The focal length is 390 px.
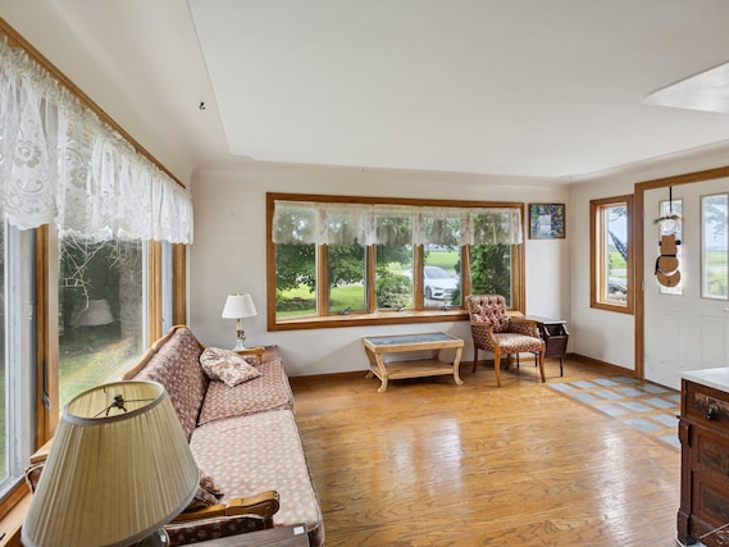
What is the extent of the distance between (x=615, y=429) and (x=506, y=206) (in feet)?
9.47

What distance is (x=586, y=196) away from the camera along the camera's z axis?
5.05 metres

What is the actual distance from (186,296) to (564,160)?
407 centimetres

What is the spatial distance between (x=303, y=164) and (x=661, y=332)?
415cm

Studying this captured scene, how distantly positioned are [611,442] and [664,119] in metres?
2.36

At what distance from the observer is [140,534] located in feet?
2.50

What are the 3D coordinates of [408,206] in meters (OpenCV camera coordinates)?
(0.52, -0.80, 4.69)

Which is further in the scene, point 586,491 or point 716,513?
point 586,491

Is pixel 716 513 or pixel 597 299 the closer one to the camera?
pixel 716 513

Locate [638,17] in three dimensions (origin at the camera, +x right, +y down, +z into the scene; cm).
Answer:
(108, -101, 154)

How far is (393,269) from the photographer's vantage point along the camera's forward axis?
190 inches

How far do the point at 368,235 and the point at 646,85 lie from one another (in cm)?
289

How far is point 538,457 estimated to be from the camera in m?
2.71

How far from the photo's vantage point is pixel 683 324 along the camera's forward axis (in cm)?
390

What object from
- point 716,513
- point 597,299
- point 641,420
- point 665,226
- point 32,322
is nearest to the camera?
point 32,322

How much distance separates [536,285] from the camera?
5227 millimetres

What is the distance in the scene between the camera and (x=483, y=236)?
502 centimetres

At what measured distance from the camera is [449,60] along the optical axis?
188 cm

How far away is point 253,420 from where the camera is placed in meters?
2.34

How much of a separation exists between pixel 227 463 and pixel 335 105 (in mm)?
2110

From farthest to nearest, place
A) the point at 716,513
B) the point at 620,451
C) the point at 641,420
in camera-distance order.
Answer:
the point at 641,420 > the point at 620,451 > the point at 716,513

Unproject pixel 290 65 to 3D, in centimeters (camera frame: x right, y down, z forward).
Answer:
(-37, -103, 194)

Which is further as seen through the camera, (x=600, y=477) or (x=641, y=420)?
(x=641, y=420)
